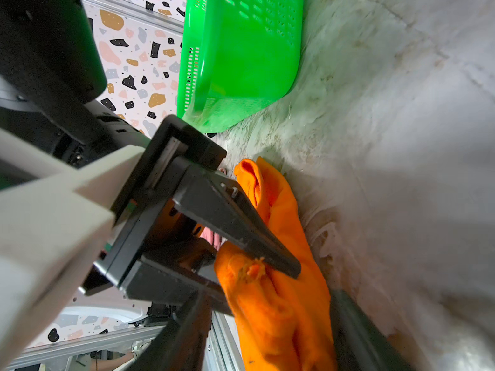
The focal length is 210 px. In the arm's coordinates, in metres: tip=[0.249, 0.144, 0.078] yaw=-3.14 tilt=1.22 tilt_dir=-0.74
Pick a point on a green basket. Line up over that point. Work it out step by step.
Green basket: pixel (244, 26)
Going straight down, the gripper lands at: (271, 300)
Error right in the image ≈ -0.038 m
Error up in the image ≈ 0.171 m
Image right, in the arm's axes = (cos(yaw), sin(yaw)) = (cos(-3.14), sin(-3.14)) = (-1.000, -0.002)
Image up, in the arm's axes = (-sin(yaw), cos(yaw)) = (0.002, -1.000)
Move = error right * image right + error up * image up = -0.038 * (-1.000, -0.002) + 0.171 * (0.002, -1.000) = (0.038, -0.171) m
Goal = tip + move = (0.249, 0.144) + (0.038, -0.171) = (0.287, -0.027) m
Length of the move = sqrt(0.038^2 + (-0.171)^2) = 0.175 m
Already lined up (within 0.02 m)? 0.175 >= 0.02, so no
